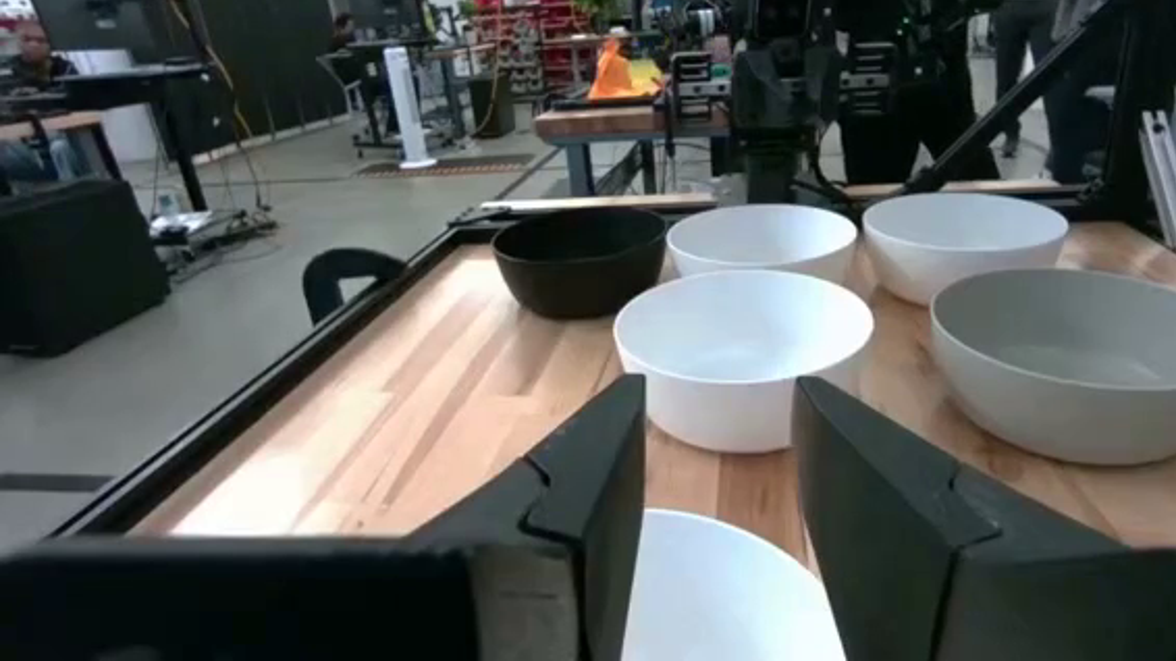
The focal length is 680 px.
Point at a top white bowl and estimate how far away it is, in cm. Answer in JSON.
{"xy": [936, 254], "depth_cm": 50.8}
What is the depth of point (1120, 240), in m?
0.650
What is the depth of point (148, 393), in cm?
237.3
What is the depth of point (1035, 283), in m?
0.454
